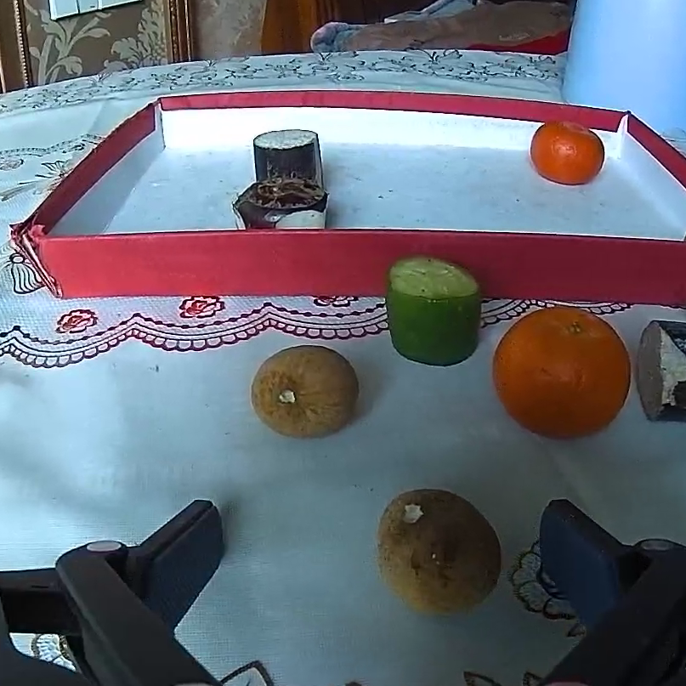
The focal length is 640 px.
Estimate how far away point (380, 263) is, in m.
0.239
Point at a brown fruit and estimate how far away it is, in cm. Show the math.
Position in the image: (305, 390)
Opposite edges: (251, 391), (358, 391)
Size in the image = 358 - 251 = 107 px
Physical size ≈ 3.2 cm
Distance = focal length × physical size / size in the image = 640 × 3.2 / 107 = 19.1 cm
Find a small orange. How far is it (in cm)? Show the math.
Position in the image: (560, 364)
Opposite edges: (493, 372), (630, 372)
Size in the image = 630 - 493 = 137 px
Physical size ≈ 4.3 cm
Distance = focal length × physical size / size in the image = 640 × 4.3 / 137 = 20.1 cm
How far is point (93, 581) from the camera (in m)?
0.084
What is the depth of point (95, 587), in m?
0.082
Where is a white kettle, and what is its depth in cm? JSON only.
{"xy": [650, 49], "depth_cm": 44.5}
